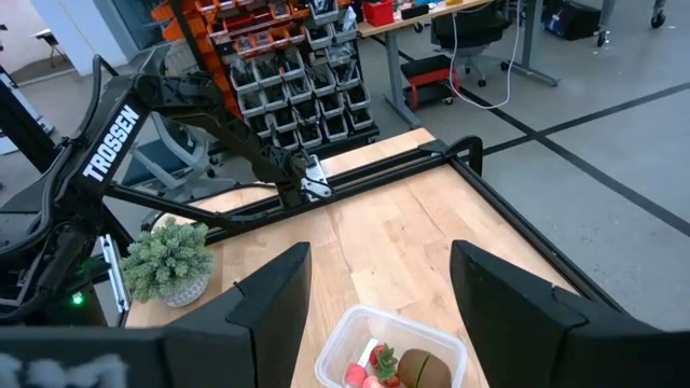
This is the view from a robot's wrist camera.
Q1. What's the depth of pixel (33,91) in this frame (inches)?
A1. 191.8 in

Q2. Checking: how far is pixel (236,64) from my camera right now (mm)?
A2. 2149 mm

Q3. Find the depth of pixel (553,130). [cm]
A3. 226.6 cm

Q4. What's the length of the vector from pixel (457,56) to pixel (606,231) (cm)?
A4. 185.4 cm

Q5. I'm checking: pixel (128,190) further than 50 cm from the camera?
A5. yes

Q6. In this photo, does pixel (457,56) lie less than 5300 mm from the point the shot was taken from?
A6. yes

